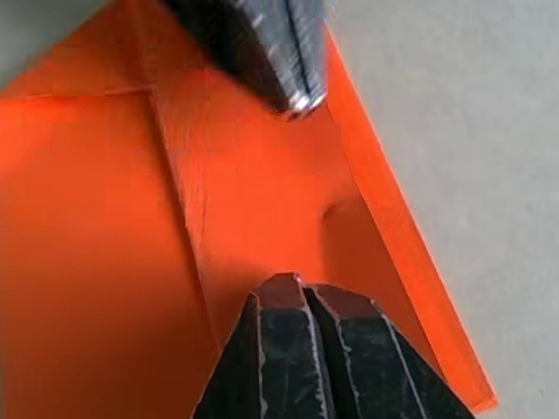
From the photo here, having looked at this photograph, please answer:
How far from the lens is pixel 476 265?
11.2cm

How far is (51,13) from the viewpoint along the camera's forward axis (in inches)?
5.14

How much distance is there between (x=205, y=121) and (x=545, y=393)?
0.245 feet

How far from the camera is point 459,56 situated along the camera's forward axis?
0.138 m

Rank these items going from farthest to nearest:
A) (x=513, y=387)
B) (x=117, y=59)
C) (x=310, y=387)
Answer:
(x=117, y=59)
(x=513, y=387)
(x=310, y=387)

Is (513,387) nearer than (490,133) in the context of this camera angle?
Yes

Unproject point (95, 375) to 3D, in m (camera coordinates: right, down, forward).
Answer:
(-0.028, 0.025, 0.096)

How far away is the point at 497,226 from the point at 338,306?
0.045m

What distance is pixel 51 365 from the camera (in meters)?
0.095

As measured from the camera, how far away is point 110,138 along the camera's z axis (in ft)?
0.390

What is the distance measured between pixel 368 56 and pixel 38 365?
0.286 ft

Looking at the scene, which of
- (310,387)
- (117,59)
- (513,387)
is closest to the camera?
(310,387)

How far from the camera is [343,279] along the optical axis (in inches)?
4.31

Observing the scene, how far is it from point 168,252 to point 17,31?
0.057m

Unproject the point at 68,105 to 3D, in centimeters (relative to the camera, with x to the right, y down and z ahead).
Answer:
(-4.0, -1.9, 11.9)

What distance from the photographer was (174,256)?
0.357 ft

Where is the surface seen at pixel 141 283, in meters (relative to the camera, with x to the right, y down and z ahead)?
(-0.023, 0.012, 0.106)

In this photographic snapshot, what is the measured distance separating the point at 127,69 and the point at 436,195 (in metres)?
0.063

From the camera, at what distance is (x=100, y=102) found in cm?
12.0

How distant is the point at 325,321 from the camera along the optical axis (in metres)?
0.084

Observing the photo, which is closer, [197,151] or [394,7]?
[197,151]
